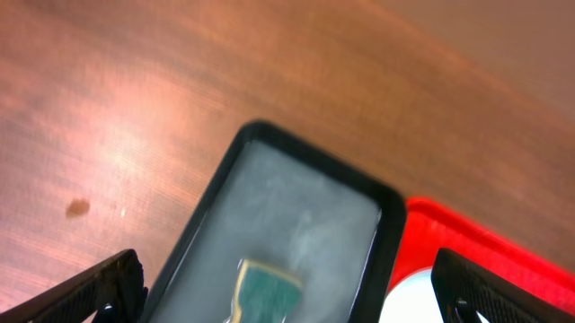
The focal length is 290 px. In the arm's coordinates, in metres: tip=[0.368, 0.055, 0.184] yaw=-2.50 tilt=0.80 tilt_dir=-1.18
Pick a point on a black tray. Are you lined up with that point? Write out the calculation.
Black tray: at (258, 131)
Spot straight below the gripper: (236, 259)
Offset right in the picture ≈ 0.013 m
Offset up in the picture ≈ 0.123 m
Picture right, in the arm's axes = (cos(yaw), sin(yaw)) = (cos(-2.50), sin(-2.50)) = (-0.801, -0.598)
Picture up, in the arm's axes = (-sin(yaw), cos(yaw)) = (0.598, -0.801)
Move = offset right * picture right + offset up * picture up = 0.013 * (-0.801, -0.598) + 0.123 * (0.598, -0.801) = (0.063, -0.106) m
Goal = tip + move = (0.368, 0.055) + (0.063, -0.106) = (0.431, -0.051) m
Length of the move = sqrt(0.063^2 + (-0.106)^2) = 0.123 m
Lined up (within 0.02 m)? 0.123 >= 0.02, so no
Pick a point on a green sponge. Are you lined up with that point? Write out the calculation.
Green sponge: at (268, 288)
Spot straight below the gripper: (236, 259)
Offset right in the picture ≈ 0.031 m
Offset up in the picture ≈ -0.025 m
Picture right, in the arm's axes = (cos(yaw), sin(yaw)) = (cos(-2.50), sin(-2.50)) = (-0.801, -0.598)
Picture up, in the arm's axes = (-sin(yaw), cos(yaw)) = (0.598, -0.801)
Move = offset right * picture right + offset up * picture up = 0.031 * (-0.801, -0.598) + (-0.025) * (0.598, -0.801) = (-0.040, 0.001) m
Goal = tip + move = (0.368, 0.055) + (-0.040, 0.001) = (0.328, 0.056) m
Length of the move = sqrt((-0.040)^2 + 0.001^2) = 0.040 m
Lined up (within 0.02 m)? 0.040 >= 0.02, so no
